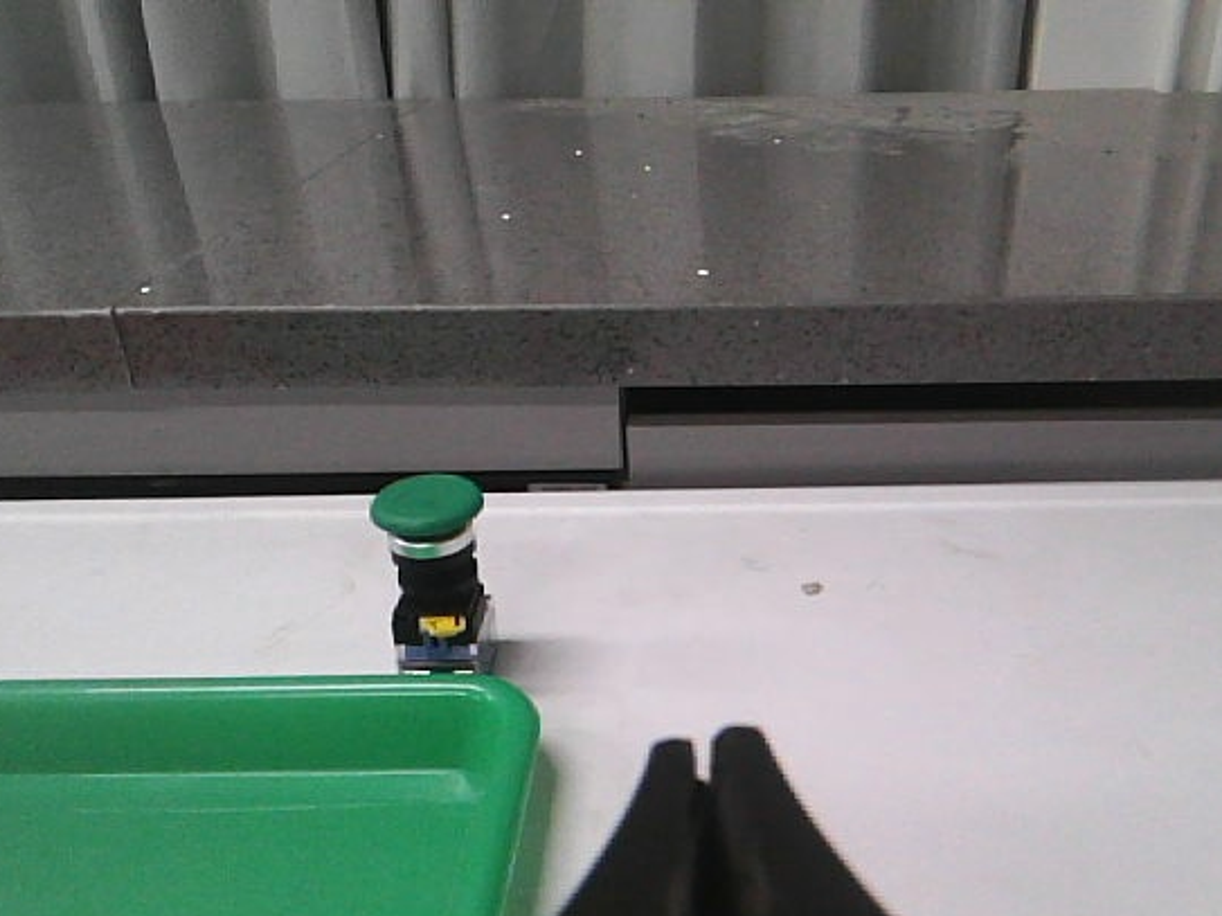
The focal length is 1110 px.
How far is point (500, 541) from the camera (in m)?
0.52
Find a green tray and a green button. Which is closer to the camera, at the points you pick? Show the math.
Green tray: at (246, 876), depth ≈ 33.8 cm
Green button: at (437, 505), depth ≈ 38.5 cm
Depths: 33.8 < 38.5
Closer: green tray
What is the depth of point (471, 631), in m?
0.40
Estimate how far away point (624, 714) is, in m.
0.41
